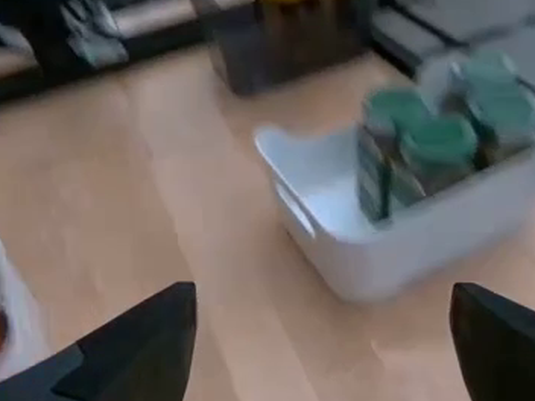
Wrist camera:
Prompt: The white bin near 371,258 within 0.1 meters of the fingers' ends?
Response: No

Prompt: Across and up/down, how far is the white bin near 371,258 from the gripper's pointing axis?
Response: 0.047 meters right, 0.078 meters down

